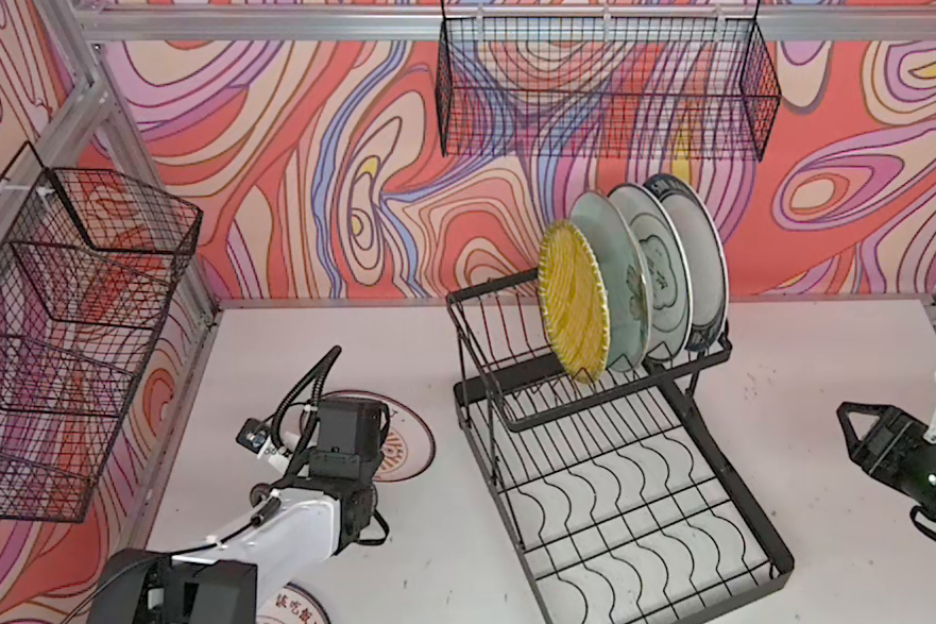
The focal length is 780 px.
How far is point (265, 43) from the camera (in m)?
0.952
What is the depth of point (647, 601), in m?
0.910
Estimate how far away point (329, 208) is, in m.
1.142
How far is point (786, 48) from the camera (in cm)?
97.2
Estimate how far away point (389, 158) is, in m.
1.075
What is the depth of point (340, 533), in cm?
69.4
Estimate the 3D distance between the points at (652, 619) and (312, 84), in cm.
78.0
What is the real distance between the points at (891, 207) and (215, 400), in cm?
102.4
